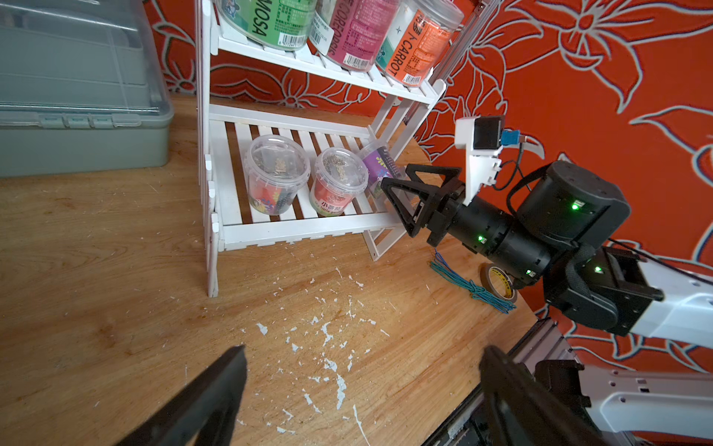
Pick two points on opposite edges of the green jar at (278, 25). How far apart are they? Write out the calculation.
Actual size ≈ 6.9 cm
Opposite edges: (232, 25), (311, 25)
Size in the image = 311 - 232 = 79 px
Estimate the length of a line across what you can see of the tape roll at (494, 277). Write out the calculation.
Actual size ≈ 11.0 cm
Opposite edges: (480, 269), (517, 295)
Size in the image = √((517 - 480)² + (295 - 269)²) = 45 px
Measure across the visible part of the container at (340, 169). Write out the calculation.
Actual size ≈ 8.4 cm
Opposite edges: (334, 215), (344, 149)
Size in the image = √((344 - 334)² + (215 - 149)²) = 67 px
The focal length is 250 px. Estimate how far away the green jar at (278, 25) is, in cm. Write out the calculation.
Distance = focal length × actual size / size in the image = 250 × 6.9 / 79 = 21.8 cm
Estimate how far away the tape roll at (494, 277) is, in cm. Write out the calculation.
Distance = focal length × actual size / size in the image = 250 × 11.0 / 45 = 61.1 cm
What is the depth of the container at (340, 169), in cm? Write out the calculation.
Distance = focal length × actual size / size in the image = 250 × 8.4 / 67 = 31.3 cm
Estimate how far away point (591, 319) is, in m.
0.256
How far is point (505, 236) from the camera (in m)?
0.283
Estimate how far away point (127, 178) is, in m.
0.382
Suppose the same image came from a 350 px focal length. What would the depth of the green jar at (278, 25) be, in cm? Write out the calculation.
Distance = focal length × actual size / size in the image = 350 × 6.9 / 79 = 30.6 cm
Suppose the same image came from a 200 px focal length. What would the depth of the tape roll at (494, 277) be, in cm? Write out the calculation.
Distance = focal length × actual size / size in the image = 200 × 11.0 / 45 = 48.9 cm
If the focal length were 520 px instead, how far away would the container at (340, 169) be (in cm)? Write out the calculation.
Distance = focal length × actual size / size in the image = 520 × 8.4 / 67 = 65.2 cm
